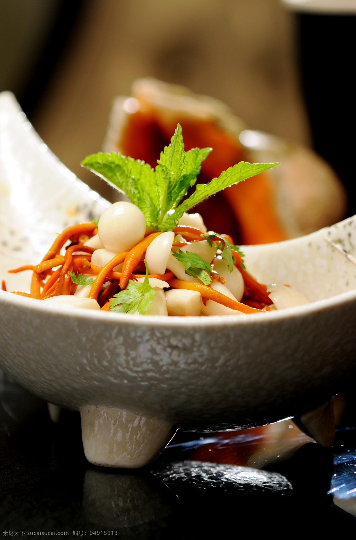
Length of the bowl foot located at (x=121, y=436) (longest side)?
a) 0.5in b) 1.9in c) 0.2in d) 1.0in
d
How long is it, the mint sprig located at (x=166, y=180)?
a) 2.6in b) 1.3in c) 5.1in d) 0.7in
a
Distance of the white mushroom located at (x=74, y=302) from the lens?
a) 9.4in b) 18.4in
a
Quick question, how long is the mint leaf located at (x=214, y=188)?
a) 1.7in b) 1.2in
a
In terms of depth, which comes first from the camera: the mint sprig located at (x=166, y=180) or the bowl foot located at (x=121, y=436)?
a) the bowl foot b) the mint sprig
a
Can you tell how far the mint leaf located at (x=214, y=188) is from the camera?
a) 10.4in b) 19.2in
a
